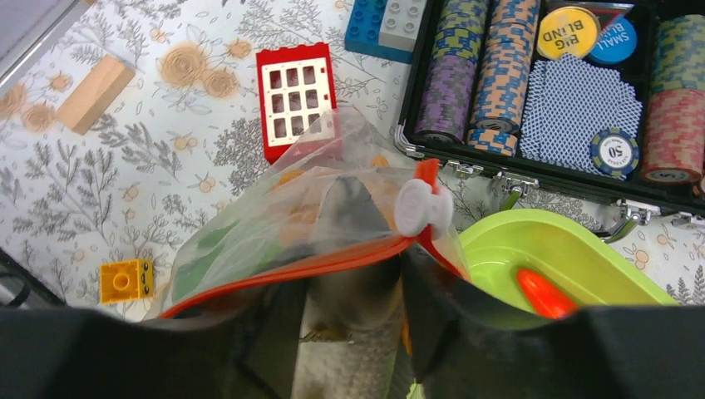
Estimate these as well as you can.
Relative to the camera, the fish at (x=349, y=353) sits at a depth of 13.9 cm.
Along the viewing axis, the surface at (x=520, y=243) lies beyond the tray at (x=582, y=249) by 3.5 cm.
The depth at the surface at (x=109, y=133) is 32.9 cm.
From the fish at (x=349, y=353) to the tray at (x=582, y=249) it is 18.1 cm.
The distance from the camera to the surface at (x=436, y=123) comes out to 27.9 cm.
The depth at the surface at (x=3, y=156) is 32.7 cm.
